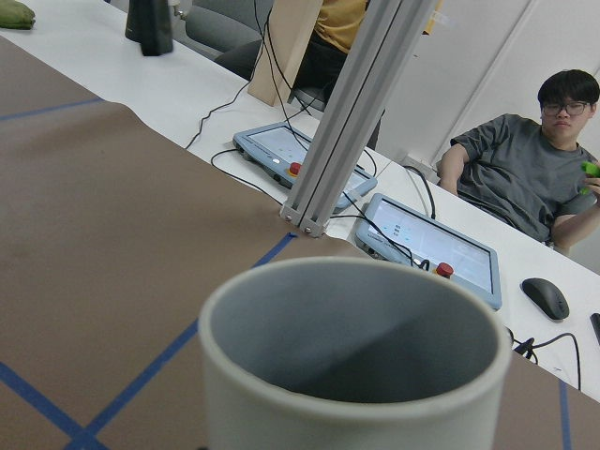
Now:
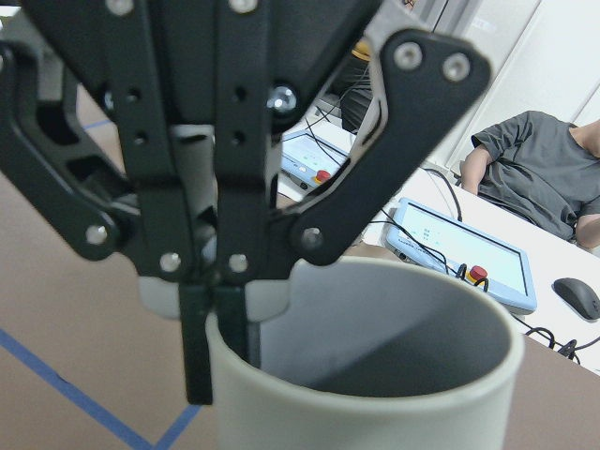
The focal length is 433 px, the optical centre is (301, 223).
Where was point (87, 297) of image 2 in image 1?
[30, 279]
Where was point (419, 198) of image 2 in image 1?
[394, 194]
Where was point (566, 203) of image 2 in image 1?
[544, 204]
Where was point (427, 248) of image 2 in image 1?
[395, 244]
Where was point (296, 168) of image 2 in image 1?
[270, 159]
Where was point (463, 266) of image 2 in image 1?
[425, 261]
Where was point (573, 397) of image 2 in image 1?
[521, 393]
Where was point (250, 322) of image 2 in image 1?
moved
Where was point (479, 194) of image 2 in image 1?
[459, 193]
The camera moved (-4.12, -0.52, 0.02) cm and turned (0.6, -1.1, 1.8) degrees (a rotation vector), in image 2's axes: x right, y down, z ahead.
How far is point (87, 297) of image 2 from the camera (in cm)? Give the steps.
Same point in image 1: (30, 279)
Lens distortion: small
Without the rotation = (30, 279) rotated by (-0.6, 1.1, -1.8) degrees = (43, 291)
Shift in x = 43 - 87 = -44 px
Pixels from centre = 43 - 301 = -258 px
Depth = (focal length · move right - pixels from centre · move ahead) / shift = (433 · (-4.12) - (-258) · 0.02) / (-44) = (-1783.96 - (-5.16)) / (-44) = -1778.8 / (-44) = 40.4 cm
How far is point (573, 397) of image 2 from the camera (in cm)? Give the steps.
Same point in image 1: (521, 393)
Lens distortion: small
Without the rotation = (521, 393) rotated by (-0.6, 1.1, -1.8) degrees = (538, 393)
Shift in x = 538 - 573 = -35 px
Pixels from centre = 538 - 301 = 237 px
Depth = (focal length · move right - pixels from centre · move ahead) / shift = (433 · (-4.12) - 237 · 0.02) / (-35) = (-1783.96 - 4.74) / (-35) = -1788.7 / (-35) = 51.1 cm
